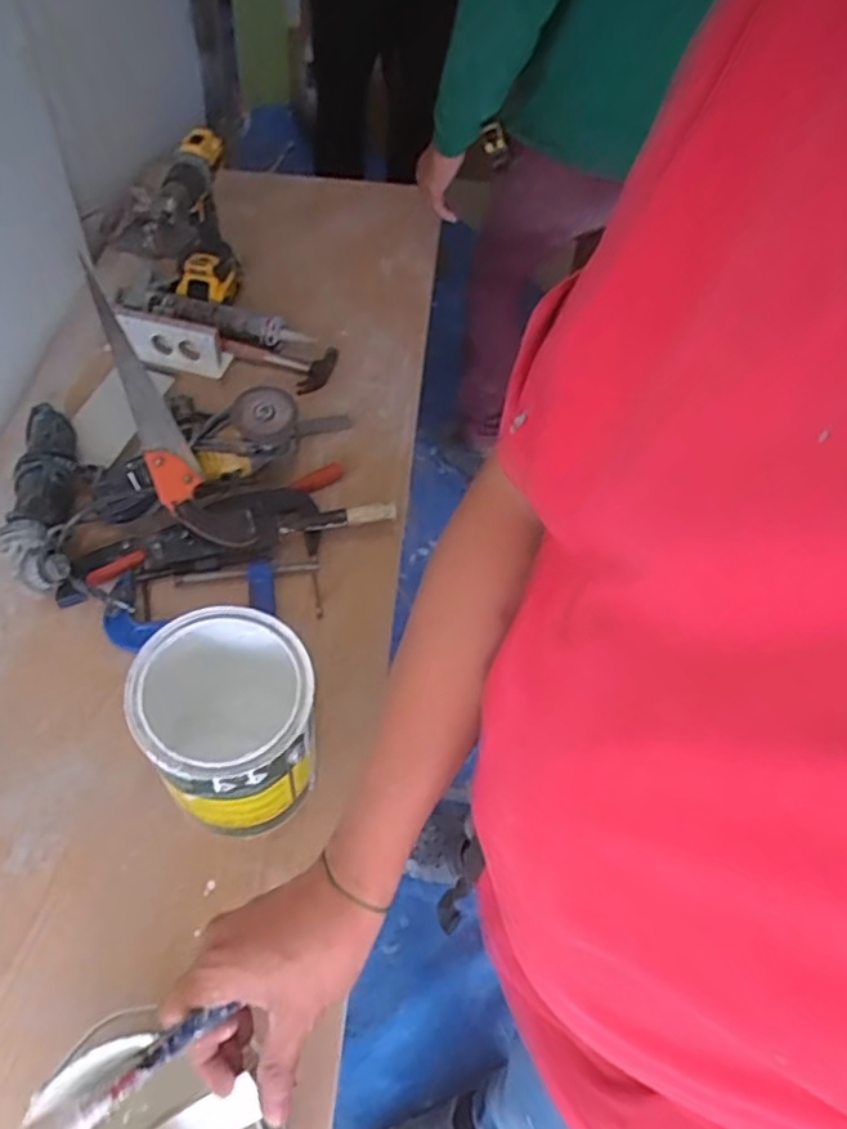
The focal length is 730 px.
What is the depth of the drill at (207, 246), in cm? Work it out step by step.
Edges: (193, 128), (217, 304)
Physical size ≈ 27.6 cm
Size in pixels = √((217 - 193)² + (304 - 128)²) = 178 px
Distance from the camera = focal length · physical size / size in pixels = 730 · 27.6 / 178 = 113.2 cm
